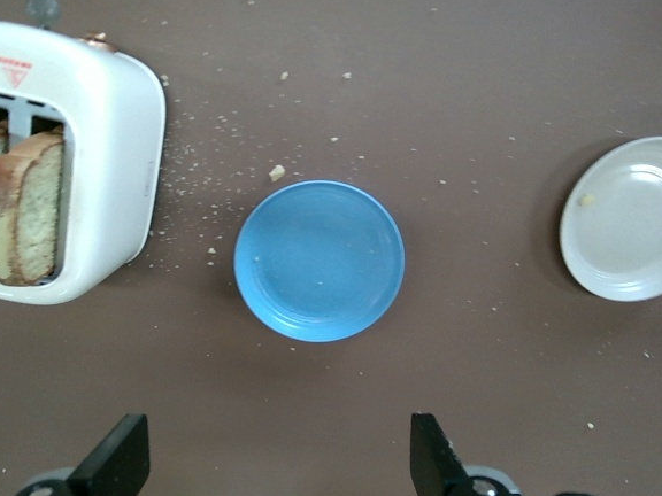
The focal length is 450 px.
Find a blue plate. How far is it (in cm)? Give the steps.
Position in the image: (320, 253)
Opposite edges: (235, 261), (403, 261)
Size in pixels = 403 - 235 = 168 px
True size ≈ 19.9 cm
Depth = focal length · true size / size in pixels = 450 · 19.9 / 168 = 53.3 cm
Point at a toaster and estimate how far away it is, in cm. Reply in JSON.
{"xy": [33, 78], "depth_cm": 32.8}
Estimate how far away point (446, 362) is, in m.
0.60
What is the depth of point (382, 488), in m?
0.65
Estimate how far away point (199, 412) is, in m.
0.60
